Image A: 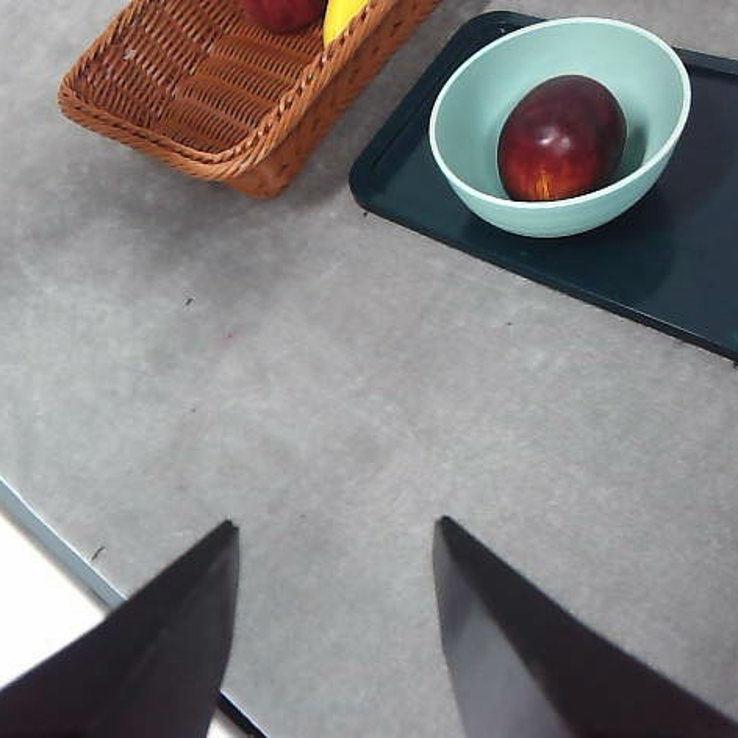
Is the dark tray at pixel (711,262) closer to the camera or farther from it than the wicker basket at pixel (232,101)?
Closer.
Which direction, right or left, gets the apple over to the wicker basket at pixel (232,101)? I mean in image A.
Left.
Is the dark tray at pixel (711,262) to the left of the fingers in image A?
Nope.
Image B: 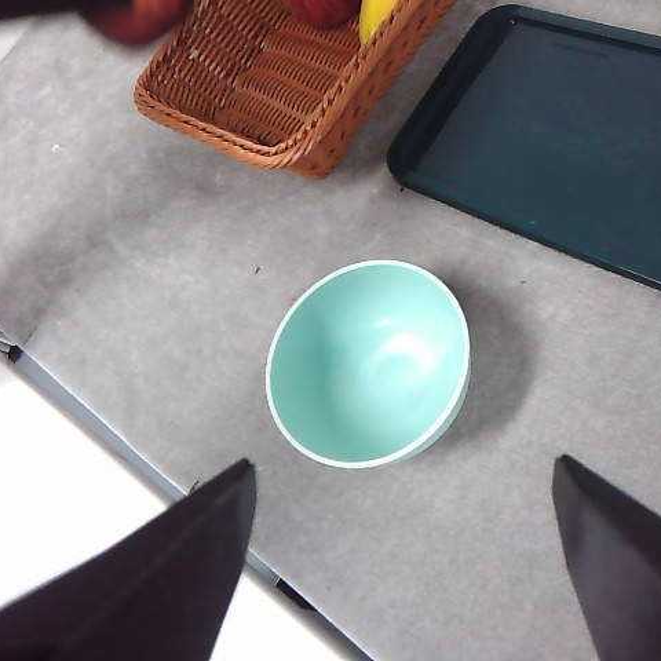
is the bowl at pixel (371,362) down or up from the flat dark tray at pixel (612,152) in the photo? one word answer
Down.
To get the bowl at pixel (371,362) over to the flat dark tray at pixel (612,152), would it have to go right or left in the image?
Right.
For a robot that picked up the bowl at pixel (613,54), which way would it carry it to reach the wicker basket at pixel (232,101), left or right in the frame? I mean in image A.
Left.
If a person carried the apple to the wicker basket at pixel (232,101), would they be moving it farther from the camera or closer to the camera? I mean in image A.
Farther.
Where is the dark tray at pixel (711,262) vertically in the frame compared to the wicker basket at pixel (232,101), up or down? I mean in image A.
Down.
